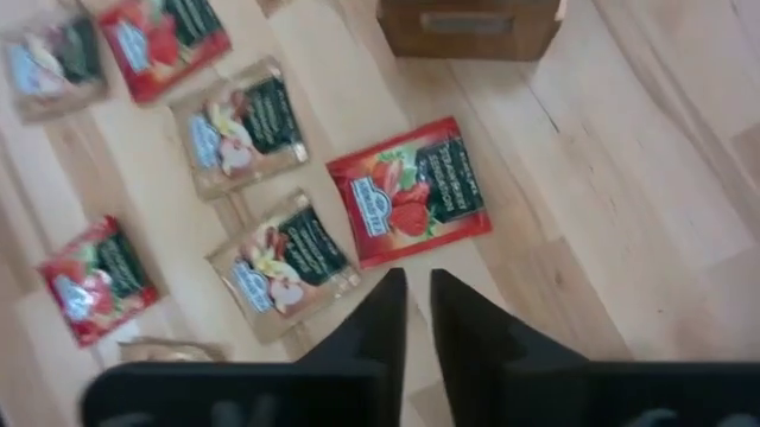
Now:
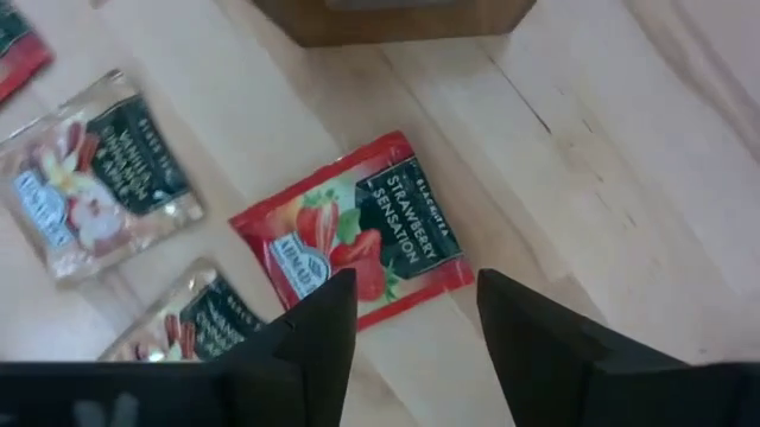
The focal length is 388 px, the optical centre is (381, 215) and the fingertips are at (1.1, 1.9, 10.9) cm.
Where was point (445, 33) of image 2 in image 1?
[493, 57]
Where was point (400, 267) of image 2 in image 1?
[439, 213]
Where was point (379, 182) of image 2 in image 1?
[433, 150]
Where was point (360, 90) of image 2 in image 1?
[429, 88]
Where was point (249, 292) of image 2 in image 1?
[329, 218]
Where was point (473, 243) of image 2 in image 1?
[494, 203]
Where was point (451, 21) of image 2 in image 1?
[499, 49]
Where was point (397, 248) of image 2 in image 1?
[439, 198]
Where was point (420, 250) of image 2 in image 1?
[456, 202]
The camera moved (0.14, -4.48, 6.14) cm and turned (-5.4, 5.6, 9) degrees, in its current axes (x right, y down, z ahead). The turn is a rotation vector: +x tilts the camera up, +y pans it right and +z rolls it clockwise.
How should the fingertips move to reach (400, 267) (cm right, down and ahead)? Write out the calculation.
Match in image 1: (439, 213)
Lens distortion: small
Without the rotation = (439, 213) rotated by (5.4, -5.6, -9) degrees = (397, 171)
Parallax in y = 171 - 267 = -96 px
Pixels from centre = 171 - 215 = -44 px
Depth = (focal length * move down - pixels from centre * move ahead) / parallax = (388 * (-4.48) - (-44) * 6.14) / (-96) = (-1738.24 - (-270.16)) / (-96) = -1468.08 / (-96) = 15.3 cm
Right of the camera = (x - centre x) * depth / focal length = (400 - 381) * 15.3 / 388 = 0.7 cm
Down from the camera = (y - centre y) * depth / focal length = (267 - 215) * 15.3 / 388 = 2.1 cm
From the fingertips = (right, down, depth) - fingertips = (0.7, 2.1, 15.3) - (1.1, 1.9, 10.9) = (-0.4, 0.2, 4.4) cm
Is that point where the fingertips would close? no
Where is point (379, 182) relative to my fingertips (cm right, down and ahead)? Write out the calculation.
Match in image 1: (433, 150)
Lens distortion: small
Without the rotation = (433, 150) rotated by (5.4, -5.6, -9) degrees = (382, 108)
Parallax in y = 108 - 182 = -74 px
Pixels from centre = 108 - 215 = -107 px
Depth = (focal length * move down - pixels from centre * move ahead) / parallax = (388 * (-4.48) - (-107) * 6.14) / (-74) = (-1738.24 - (-656.98)) / (-74) = -1081.26 / (-74) = 14.6 cm
Right of the camera = (x - centre x) * depth / focal length = (379 - 381) * 14.6 / 388 = -0.1 cm
Down from the camera = (y - centre y) * depth / focal length = (182 - 215) * 14.6 / 388 = -1.2 cm
From the fingertips = (right, down, depth) - fingertips = (-0.1, -1.2, 14.6) - (1.1, 1.9, 10.9) = (-1.2, -3.1, 3.7) cm
Is that point where the fingertips would close? no
